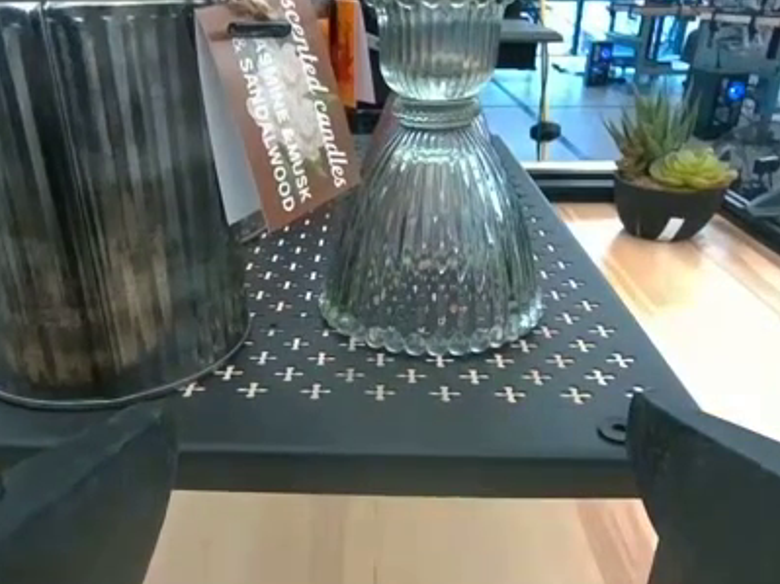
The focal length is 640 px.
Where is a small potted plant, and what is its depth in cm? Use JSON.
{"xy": [673, 178], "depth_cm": 58.7}
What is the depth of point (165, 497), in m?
0.100
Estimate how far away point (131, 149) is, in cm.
13.3
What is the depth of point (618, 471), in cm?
13.6
